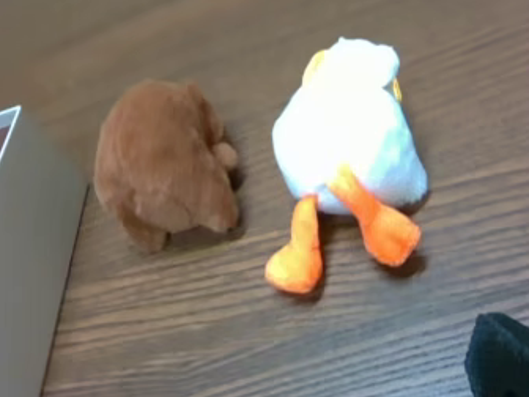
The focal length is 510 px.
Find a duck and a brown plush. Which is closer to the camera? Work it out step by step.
Duck: pixel (350, 144), depth ≈ 26.7 cm
Brown plush: pixel (170, 181), depth ≈ 29.4 cm
Comparison: 26.7 < 29.4
Closer: duck
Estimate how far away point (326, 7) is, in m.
0.472
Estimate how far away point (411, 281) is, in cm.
26.4
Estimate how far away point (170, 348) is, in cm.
29.0
